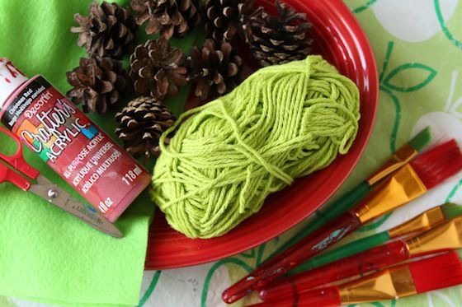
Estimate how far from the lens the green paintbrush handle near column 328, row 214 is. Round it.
54 centimetres
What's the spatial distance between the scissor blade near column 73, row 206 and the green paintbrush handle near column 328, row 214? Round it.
19 centimetres
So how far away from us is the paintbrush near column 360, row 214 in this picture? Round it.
53 centimetres
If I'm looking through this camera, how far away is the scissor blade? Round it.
48 centimetres
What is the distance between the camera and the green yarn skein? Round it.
46 centimetres
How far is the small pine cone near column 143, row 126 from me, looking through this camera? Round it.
49 centimetres
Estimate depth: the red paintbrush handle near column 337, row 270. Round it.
53 centimetres
